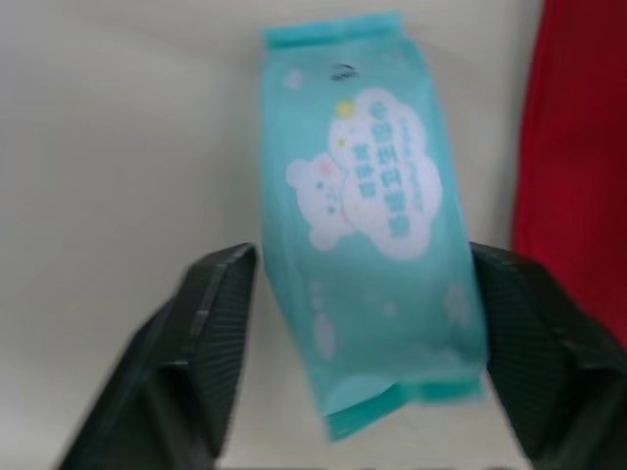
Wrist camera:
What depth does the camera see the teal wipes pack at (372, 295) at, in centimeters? Depth: 8.1 centimeters.
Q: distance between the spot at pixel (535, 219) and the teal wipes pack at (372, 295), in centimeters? approx 5.8 centimeters
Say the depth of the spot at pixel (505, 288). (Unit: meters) Its depth is about 0.077 meters.
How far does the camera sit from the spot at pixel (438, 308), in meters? Depth: 0.080 meters.
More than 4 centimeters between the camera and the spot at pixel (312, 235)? Yes
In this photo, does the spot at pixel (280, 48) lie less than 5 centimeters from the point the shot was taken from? No
